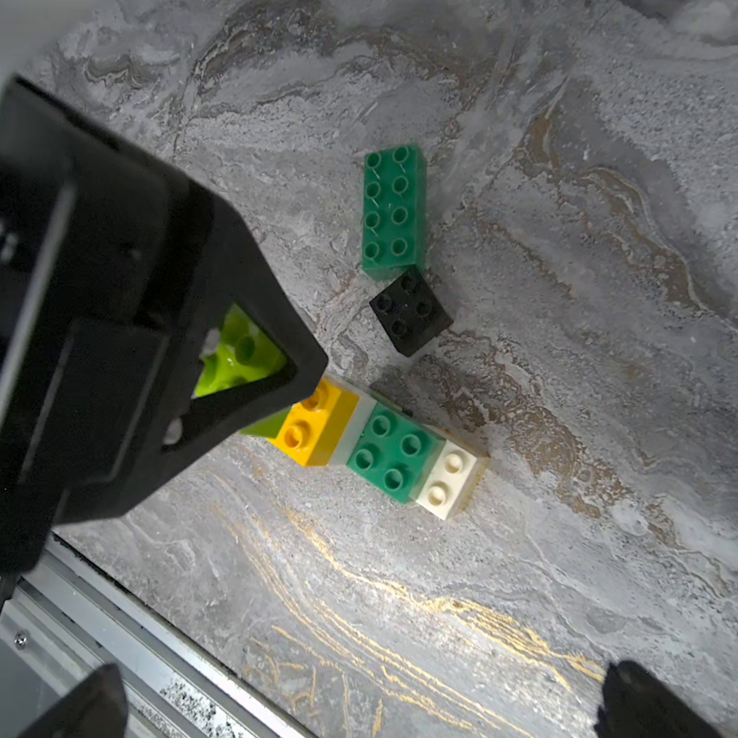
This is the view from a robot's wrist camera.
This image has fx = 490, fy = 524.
left or right to line up w/ the green brick at 395,170?
Options: right | left
right
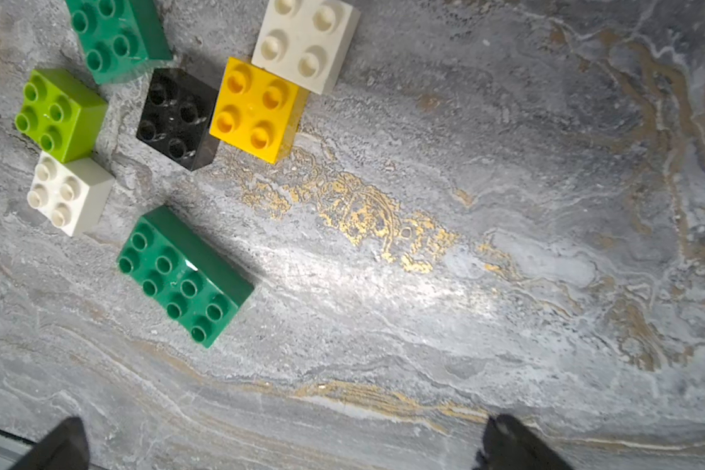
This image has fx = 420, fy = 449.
left or right to line up w/ the shorter green brick at 199,289?
Options: left | right
left
